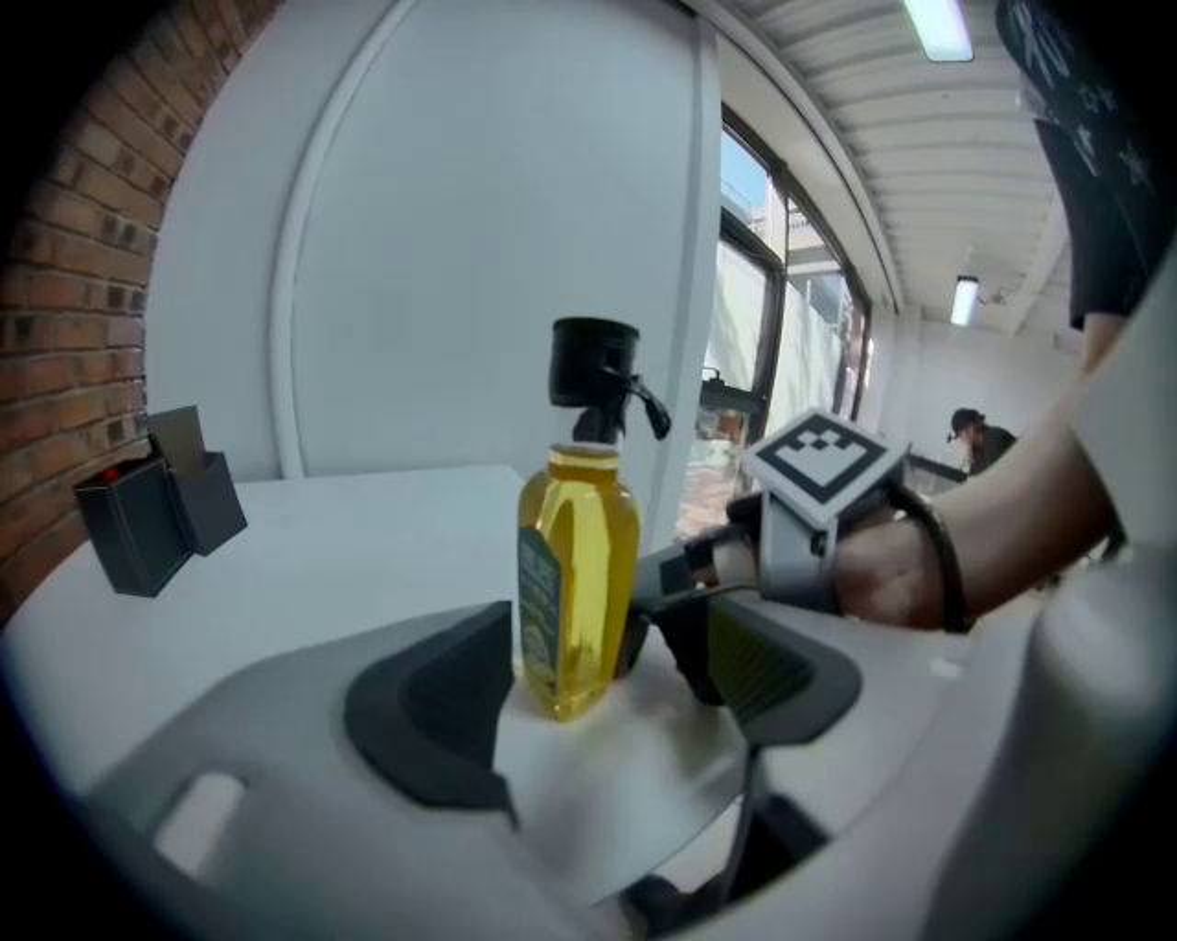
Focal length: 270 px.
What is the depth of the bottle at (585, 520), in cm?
10.9
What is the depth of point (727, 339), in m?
1.142
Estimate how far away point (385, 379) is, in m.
0.407
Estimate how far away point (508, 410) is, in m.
0.535
